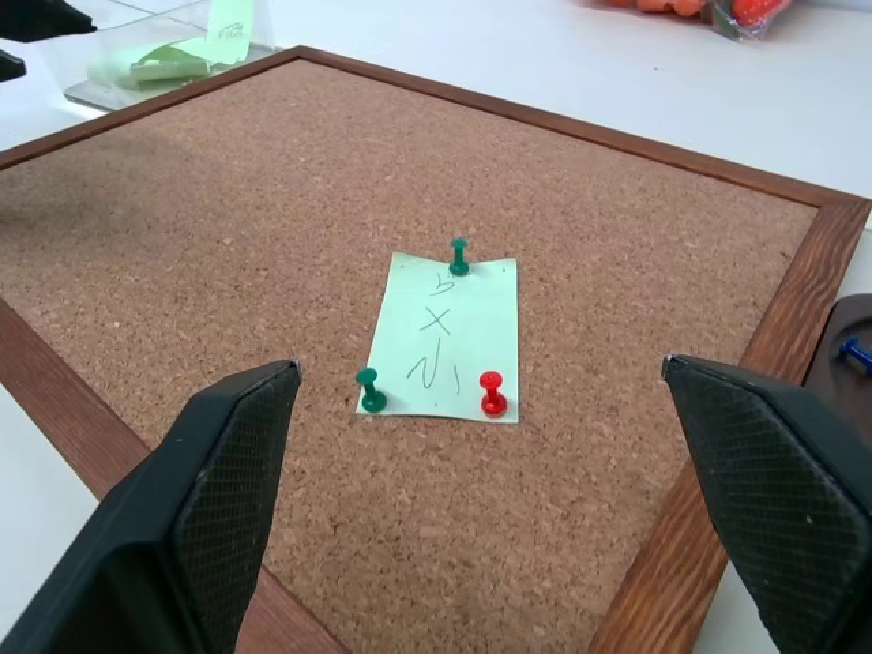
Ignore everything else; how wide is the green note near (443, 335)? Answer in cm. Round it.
5
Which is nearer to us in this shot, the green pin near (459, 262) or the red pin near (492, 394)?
red pin
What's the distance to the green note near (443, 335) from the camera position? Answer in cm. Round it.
19
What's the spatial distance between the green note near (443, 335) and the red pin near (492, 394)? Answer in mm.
33
